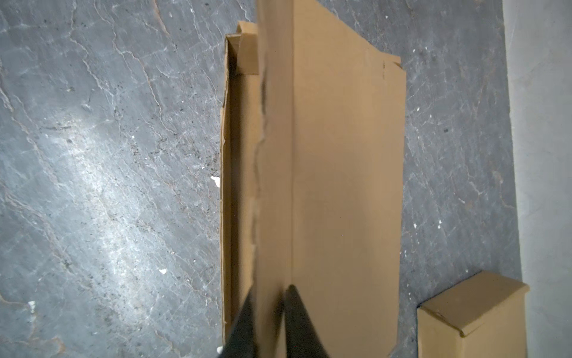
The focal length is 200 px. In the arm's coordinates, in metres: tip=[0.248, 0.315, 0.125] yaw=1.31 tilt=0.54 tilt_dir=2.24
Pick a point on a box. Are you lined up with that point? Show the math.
Box: pixel (469, 321)
Going straight down, the gripper lands at: (271, 293)
Error right in the image ≈ 0.295 m
Error up in the image ≈ -0.127 m
Image right, in the arm's axes = (cos(yaw), sin(yaw)) = (cos(1.31), sin(1.31)) = (0.258, 0.966)
Image up, in the arm's axes = (-sin(yaw), cos(yaw)) = (-0.966, 0.258)
Move = error right * image right + error up * image up = 0.295 * (0.258, 0.966) + (-0.127) * (-0.966, 0.258) = (0.199, 0.252) m
New position = tip + move = (0.248, 0.315) + (0.199, 0.252) = (0.447, 0.567) m
Length of the move = sqrt(0.199^2 + 0.252^2) = 0.321 m
Lined up (within 0.02 m)? 0.321 >= 0.02, so no
